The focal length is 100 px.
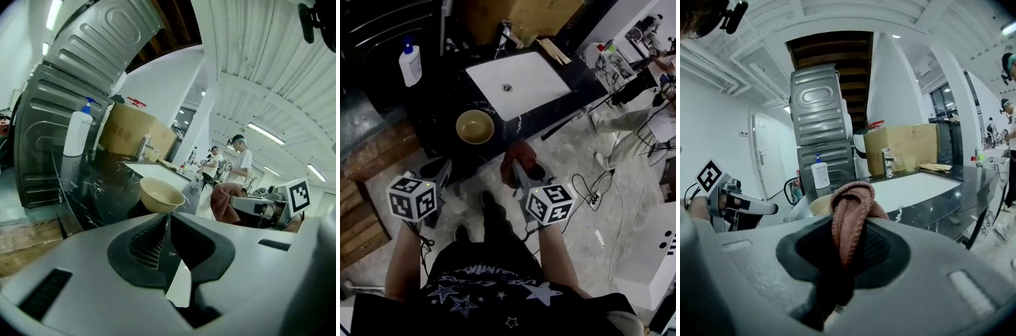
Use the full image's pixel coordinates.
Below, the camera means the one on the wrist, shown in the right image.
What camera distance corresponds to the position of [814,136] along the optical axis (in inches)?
32.98

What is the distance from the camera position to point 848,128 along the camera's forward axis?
0.883m

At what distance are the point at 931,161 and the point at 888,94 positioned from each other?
4.062ft

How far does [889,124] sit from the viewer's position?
1515 millimetres

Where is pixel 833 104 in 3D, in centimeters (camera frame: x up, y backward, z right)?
(59.0, -81.0, -12.5)

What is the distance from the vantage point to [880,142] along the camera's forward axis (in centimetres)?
74.6

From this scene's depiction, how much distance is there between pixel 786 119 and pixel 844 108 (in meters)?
3.331

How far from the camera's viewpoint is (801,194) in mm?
1489

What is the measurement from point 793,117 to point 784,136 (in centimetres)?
276.1

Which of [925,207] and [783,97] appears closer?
[925,207]

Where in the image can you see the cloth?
(853, 211)

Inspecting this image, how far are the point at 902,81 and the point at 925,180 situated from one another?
1275mm

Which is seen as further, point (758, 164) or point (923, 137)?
point (758, 164)

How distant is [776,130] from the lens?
8.187ft

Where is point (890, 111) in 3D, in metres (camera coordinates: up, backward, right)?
(0.894, -1.385, 0.680)

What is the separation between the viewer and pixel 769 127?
7.047 ft

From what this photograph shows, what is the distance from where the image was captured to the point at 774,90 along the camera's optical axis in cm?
148.1

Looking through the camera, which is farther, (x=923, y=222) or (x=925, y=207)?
(x=925, y=207)
